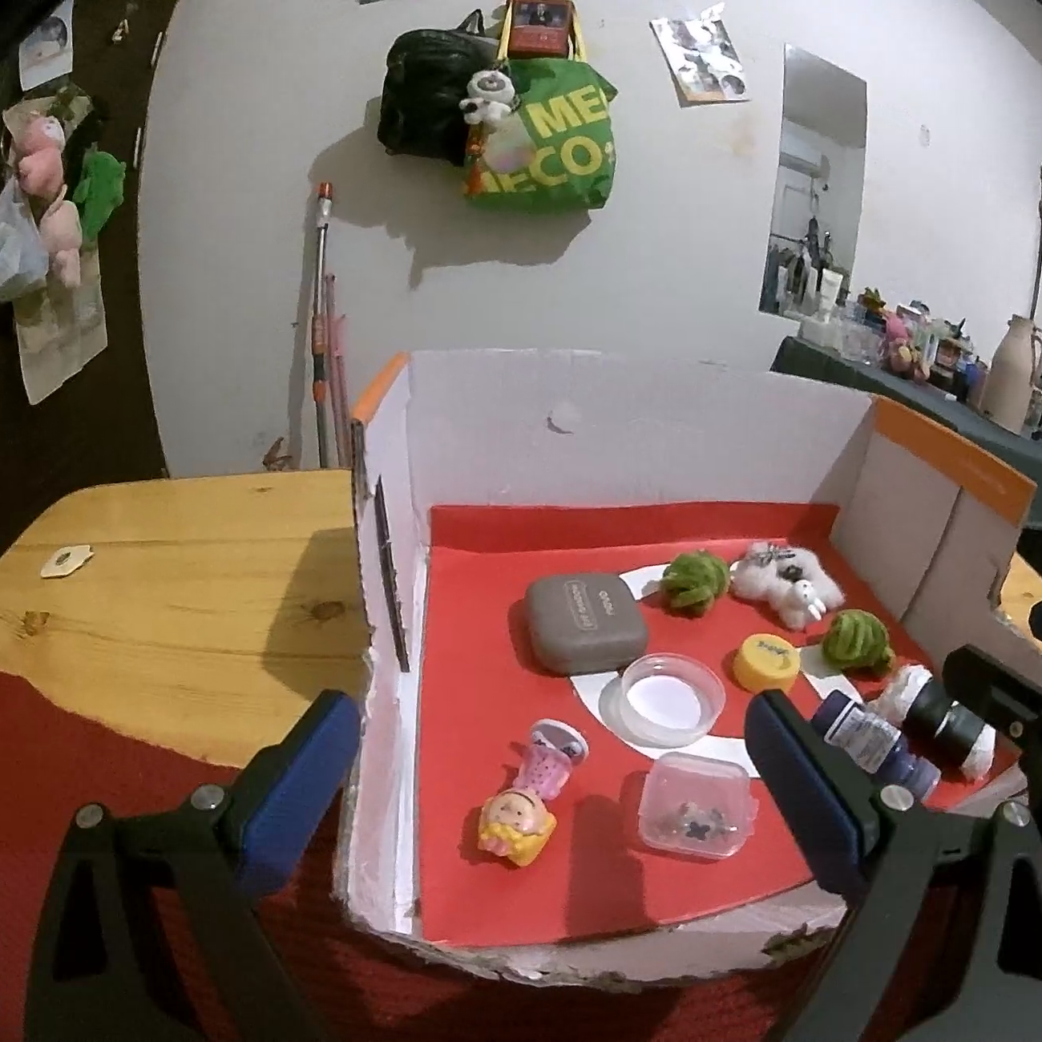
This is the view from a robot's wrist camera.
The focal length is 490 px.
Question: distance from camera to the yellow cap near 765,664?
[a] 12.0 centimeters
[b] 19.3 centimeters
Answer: b

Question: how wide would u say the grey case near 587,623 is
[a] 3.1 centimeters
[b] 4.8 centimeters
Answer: b

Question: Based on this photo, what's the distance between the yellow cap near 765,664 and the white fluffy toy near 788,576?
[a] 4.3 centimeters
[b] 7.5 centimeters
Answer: b

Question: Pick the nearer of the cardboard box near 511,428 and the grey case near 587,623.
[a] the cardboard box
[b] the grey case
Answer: b

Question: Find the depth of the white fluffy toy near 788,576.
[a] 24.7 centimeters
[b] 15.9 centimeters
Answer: a

